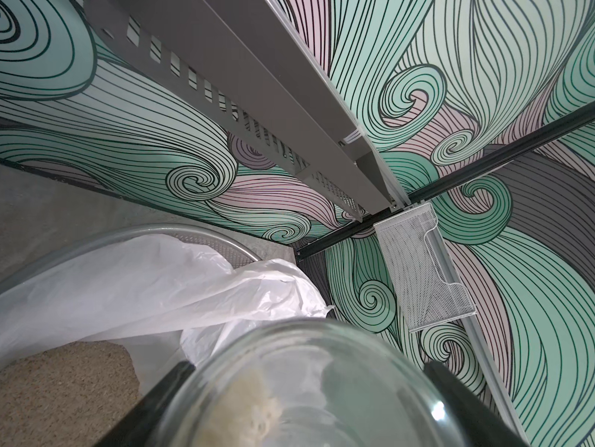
Is the spot at pixel (83, 228) less than 90 centimetres out from the lens? Answer: yes
Out of the spot at pixel (41, 27) and the spot at pixel (434, 319), which one is the farther away? Answer: the spot at pixel (434, 319)
Work out how far the spot at pixel (381, 207) is from the camera's viewpoint. Give it in centimeters. Answer: 41 centimetres
Looking at this photo, is the spot at pixel (462, 220) farther from the camera than the spot at pixel (286, 265)? Answer: yes
Looking at this photo, what's the depth of the spot at pixel (279, 195)? Give it in centimeters. Answer: 61 centimetres
